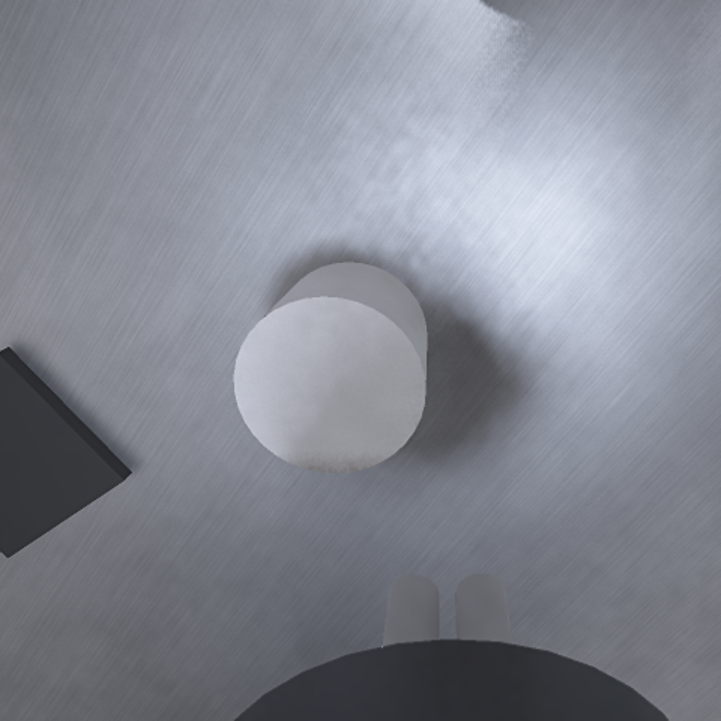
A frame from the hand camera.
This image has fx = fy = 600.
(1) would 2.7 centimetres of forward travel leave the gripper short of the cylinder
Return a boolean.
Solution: True
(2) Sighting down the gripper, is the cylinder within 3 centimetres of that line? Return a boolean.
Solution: False
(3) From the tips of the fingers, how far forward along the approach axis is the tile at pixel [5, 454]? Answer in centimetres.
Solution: 10.3
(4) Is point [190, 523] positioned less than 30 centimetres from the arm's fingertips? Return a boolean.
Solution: True
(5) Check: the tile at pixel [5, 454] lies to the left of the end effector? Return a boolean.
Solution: True
